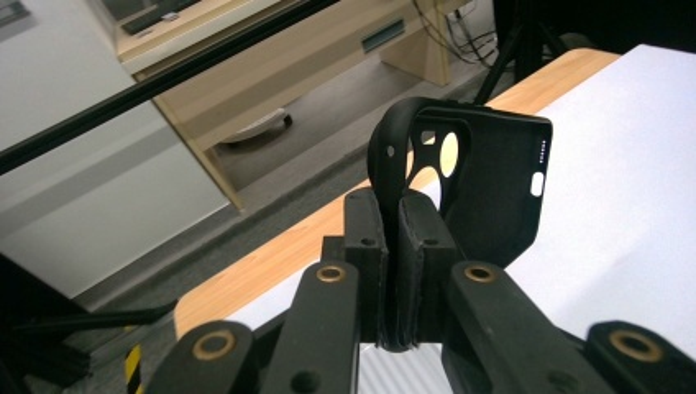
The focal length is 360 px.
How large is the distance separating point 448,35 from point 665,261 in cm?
156.1

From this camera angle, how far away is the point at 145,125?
3.917 feet

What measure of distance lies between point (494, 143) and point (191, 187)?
1.414 metres

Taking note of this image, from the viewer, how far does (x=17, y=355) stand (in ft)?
3.478

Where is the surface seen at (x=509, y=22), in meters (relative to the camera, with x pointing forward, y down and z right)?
(1.390, -0.686, 0.639)

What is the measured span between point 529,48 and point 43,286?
1911 millimetres

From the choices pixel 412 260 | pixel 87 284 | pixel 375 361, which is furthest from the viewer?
pixel 87 284

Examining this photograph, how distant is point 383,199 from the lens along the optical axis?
0.106 metres

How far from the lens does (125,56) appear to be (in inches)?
42.87

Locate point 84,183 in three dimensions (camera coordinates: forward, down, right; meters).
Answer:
(1.194, -0.044, -0.892)

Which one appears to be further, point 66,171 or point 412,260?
point 66,171

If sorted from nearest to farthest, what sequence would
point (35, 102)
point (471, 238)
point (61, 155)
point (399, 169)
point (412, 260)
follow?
point (412, 260) < point (399, 169) < point (471, 238) < point (35, 102) < point (61, 155)

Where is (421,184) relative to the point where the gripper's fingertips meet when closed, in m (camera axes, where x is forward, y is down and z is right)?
(0.382, -0.023, 0.091)

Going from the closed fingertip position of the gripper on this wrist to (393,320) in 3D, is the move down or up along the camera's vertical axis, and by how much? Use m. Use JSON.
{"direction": "down", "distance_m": 0.026}

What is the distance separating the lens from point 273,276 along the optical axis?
0.472 metres

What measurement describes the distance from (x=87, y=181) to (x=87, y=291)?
0.493 m

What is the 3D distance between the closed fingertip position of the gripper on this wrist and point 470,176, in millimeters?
53

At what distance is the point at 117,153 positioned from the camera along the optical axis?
1.196 metres

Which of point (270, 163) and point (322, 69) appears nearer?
point (322, 69)

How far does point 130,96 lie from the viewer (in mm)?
876

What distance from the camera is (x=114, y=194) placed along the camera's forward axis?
1258 millimetres

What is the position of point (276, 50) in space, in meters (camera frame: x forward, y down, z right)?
(1.299, -0.535, -0.260)

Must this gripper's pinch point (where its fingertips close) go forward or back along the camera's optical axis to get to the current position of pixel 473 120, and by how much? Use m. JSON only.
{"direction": "forward", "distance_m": 0.018}

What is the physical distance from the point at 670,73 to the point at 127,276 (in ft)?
5.647

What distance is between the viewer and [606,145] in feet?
1.428

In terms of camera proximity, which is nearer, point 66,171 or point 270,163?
point 66,171

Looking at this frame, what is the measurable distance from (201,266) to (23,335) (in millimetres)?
547
